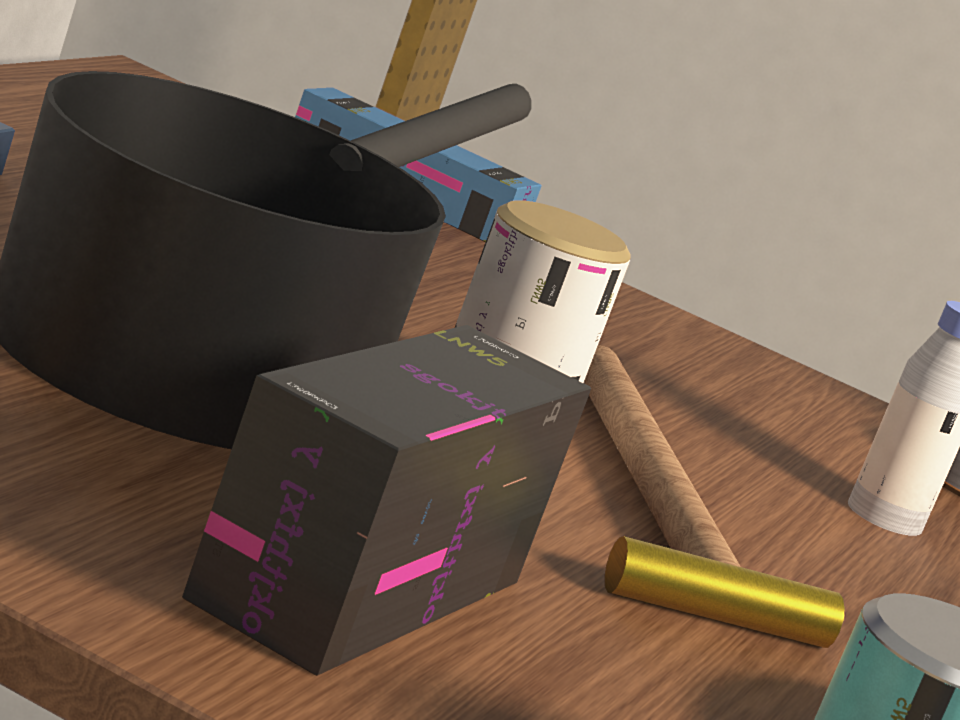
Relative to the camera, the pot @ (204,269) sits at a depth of 3.6 feet.
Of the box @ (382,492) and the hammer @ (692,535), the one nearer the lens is the box.
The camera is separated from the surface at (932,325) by 13.6 feet.
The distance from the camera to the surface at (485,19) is 14.4 feet.
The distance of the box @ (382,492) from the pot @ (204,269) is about 0.7 feet.
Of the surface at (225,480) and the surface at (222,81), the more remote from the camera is the surface at (222,81).
